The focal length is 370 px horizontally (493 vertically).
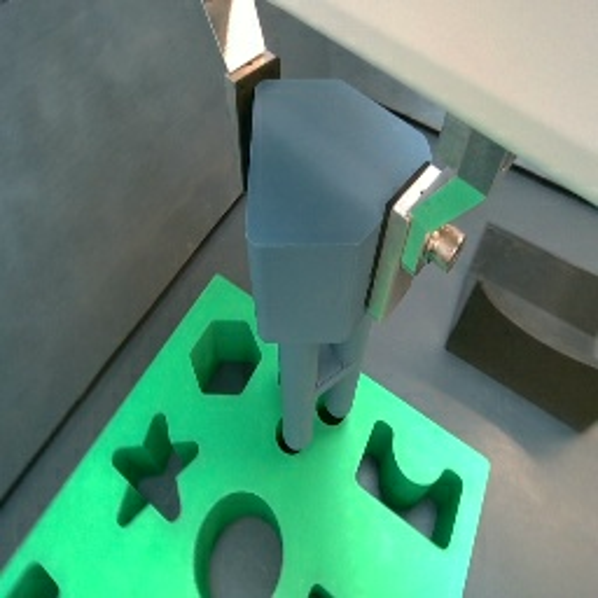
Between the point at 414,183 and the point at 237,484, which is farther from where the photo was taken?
the point at 237,484

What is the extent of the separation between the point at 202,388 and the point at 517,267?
1.014 feet

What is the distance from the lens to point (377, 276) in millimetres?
133

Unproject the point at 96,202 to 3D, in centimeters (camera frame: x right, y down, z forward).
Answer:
(-15.7, -6.0, 29.2)

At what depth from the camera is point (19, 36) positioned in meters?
0.23

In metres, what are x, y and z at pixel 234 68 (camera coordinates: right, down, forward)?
(-0.022, -0.069, 0.143)

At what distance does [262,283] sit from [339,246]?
1.08 inches

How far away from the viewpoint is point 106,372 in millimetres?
323

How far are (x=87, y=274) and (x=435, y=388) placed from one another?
0.30m

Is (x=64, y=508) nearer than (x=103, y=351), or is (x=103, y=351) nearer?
(x=64, y=508)

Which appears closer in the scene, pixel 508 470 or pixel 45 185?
pixel 45 185

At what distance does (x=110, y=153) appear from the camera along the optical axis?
29.6 cm

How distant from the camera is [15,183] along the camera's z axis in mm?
243

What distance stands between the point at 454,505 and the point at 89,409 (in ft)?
0.94

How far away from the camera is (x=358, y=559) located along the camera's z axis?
21.5 centimetres

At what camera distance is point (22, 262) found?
25.5cm

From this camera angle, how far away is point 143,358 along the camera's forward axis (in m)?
0.33

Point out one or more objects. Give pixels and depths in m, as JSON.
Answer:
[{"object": "green shape board", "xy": [141, 550], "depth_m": 0.215}]
